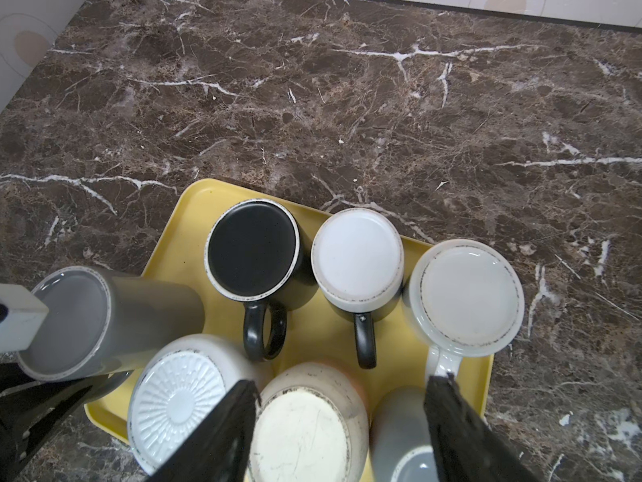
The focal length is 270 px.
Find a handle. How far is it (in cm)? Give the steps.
Location: (259, 354)
Opposite edges: (265, 299), (265, 359)
Size in pixels = 359 - 299 = 60 px
Physical size ≈ 4.8 cm
Distance from the camera = focal length * physical size / size in pixels = 270 * 4.8 / 60 = 21.6 cm
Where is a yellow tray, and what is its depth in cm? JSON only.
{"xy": [321, 335], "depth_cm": 28.0}
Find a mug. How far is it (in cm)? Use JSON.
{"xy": [358, 266], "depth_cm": 19.4}
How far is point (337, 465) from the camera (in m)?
0.168
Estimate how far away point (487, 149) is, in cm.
32.3
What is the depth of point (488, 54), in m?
0.364
